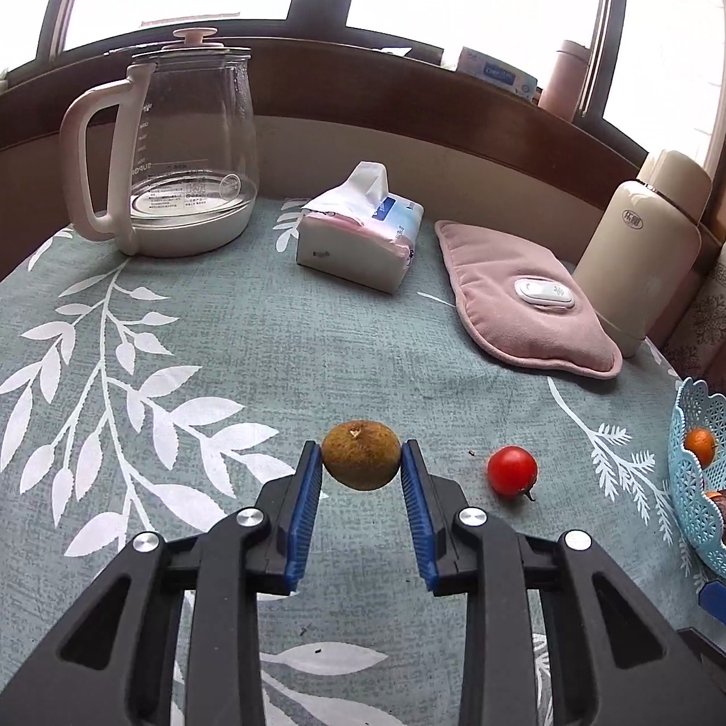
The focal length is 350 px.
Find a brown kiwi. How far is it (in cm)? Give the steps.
Position in the image: (361, 454)
Endpoints: (321, 455), (400, 455)
Span in pixels = 400 - 321 = 79 px
Actual span: about 2.7 cm
Depth = focal length * actual span / span in pixels = 350 * 2.7 / 79 = 12.0 cm
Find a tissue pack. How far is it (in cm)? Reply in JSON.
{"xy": [358, 229], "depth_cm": 26.2}
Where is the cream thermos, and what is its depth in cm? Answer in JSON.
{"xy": [644, 241], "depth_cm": 25.4}
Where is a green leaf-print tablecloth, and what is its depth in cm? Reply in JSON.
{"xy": [193, 339], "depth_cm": 19.8}
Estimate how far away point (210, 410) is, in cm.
17.0
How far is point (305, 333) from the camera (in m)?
0.220
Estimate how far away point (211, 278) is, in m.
0.251
